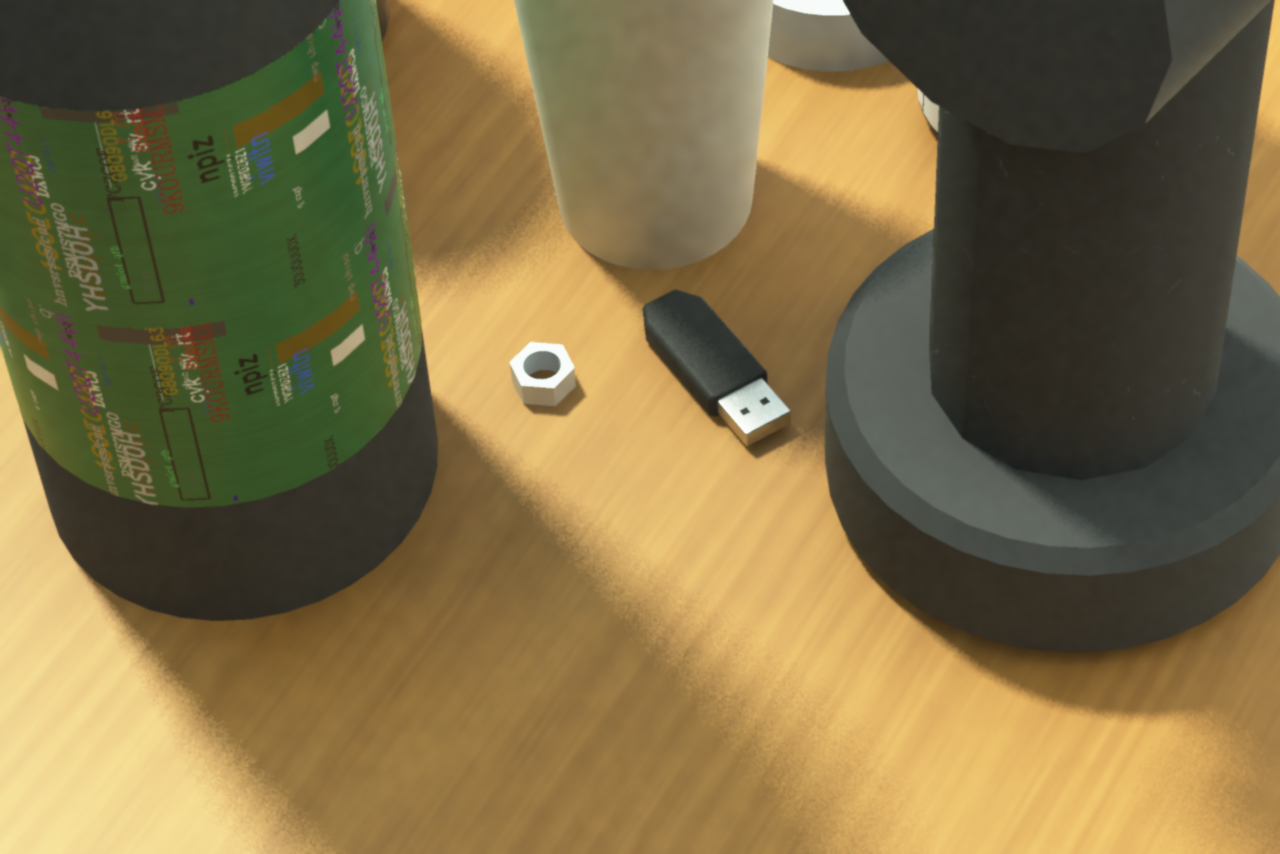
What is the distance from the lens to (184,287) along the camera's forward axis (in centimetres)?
61.3

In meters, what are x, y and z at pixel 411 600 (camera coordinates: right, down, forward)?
(-0.049, 0.038, 0.697)

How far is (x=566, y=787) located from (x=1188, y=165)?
18.2 centimetres

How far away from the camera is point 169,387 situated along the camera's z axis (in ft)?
2.082

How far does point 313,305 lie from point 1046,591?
16.1cm

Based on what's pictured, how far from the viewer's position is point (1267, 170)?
2.516ft

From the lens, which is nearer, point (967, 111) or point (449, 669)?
point (967, 111)

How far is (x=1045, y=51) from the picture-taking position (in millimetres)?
555

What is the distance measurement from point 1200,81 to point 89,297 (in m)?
0.213

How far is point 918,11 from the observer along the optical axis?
0.571m

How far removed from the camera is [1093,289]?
620 mm

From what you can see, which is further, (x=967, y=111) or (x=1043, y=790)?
(x=1043, y=790)

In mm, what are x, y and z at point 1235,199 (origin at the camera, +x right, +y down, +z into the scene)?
(116, -44, 624)

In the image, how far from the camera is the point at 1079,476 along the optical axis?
0.665 metres

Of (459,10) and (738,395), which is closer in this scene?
(738,395)

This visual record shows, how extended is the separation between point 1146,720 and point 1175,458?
55mm

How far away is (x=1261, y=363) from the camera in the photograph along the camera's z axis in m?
0.683

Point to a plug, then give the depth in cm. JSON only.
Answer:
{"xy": [713, 365], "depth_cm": 72.6}
